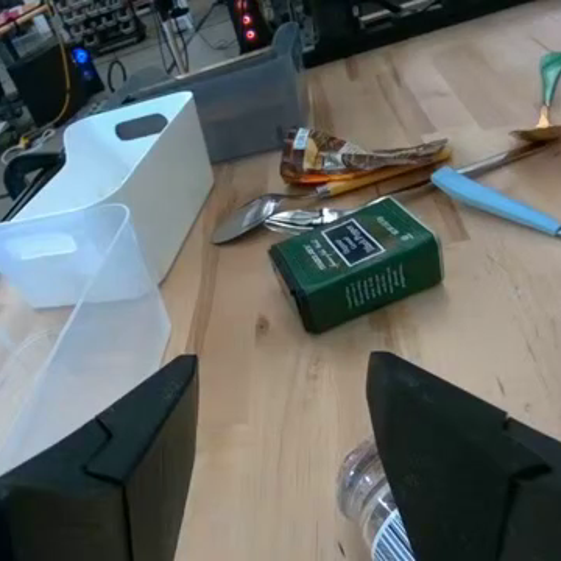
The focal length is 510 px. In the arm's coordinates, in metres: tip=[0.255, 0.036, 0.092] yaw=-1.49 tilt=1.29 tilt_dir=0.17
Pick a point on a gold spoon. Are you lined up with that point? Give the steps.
Gold spoon: pixel (547, 131)
Where the gripper would land, going straight down: below the image
Gap right in the image ≈ 0.178 m
Gap up in the image ≈ 0.260 m
Image right, in the arm's axes = (cos(yaw), sin(yaw)) = (cos(-1.49), sin(-1.49)) = (0.081, -0.997)
Image up, in the arm's axes = (-sin(yaw), cos(yaw)) = (0.997, 0.081)
Move = gap right × image right + gap up × image up = 0.178 × (0.081, -0.997) + 0.260 × (0.997, 0.081) = (0.274, -0.156) m
New position = tip + move = (0.255, 0.036) + (0.274, -0.156) = (0.529, -0.120) m
Distance to move = √(0.274² + (-0.156)²) = 0.315 m
Lined up (within 0.02 m)? 0.315 ≥ 0.02, so no
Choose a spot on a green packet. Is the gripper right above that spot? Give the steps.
Green packet: pixel (363, 262)
Where the gripper would land, going straight down: below the image
Gap right in the image ≈ 0.031 m
Gap up in the image ≈ 0.143 m
Image right, in the arm's axes = (cos(yaw), sin(yaw)) = (cos(-1.49), sin(-1.49)) = (0.081, -0.997)
Image up, in the arm's axes = (-sin(yaw), cos(yaw)) = (0.997, 0.081)
Move = gap right × image right + gap up × image up = 0.031 × (0.081, -0.997) + 0.143 × (0.997, 0.081) = (0.145, -0.019) m
New position = tip + move = (0.255, 0.036) + (0.145, -0.019) = (0.400, 0.017) m
Distance to move = √(0.145² + (-0.019)²) = 0.146 m
Lined up (within 0.02 m)? 0.146 ≥ 0.02, so no
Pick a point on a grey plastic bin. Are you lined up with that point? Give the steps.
Grey plastic bin: pixel (250, 91)
Where the gripper would land, going straight down: below the image
Gap right in the image ≈ -0.017 m
Gap up in the image ≈ 0.401 m
Image right, in the arm's axes = (cos(yaw), sin(yaw)) = (cos(-1.49), sin(-1.49)) = (0.081, -0.997)
Image up, in the arm's axes = (-sin(yaw), cos(yaw)) = (0.997, 0.081)
Move = gap right × image right + gap up × image up = -0.017 × (0.081, -0.997) + 0.401 × (0.997, 0.081) = (0.398, 0.049) m
New position = tip + move = (0.255, 0.036) + (0.398, 0.049) = (0.653, 0.085) m
Distance to move = √(0.398² + 0.049²) = 0.401 m
Lined up (within 0.02 m)? 0.401 ≥ 0.02, so no
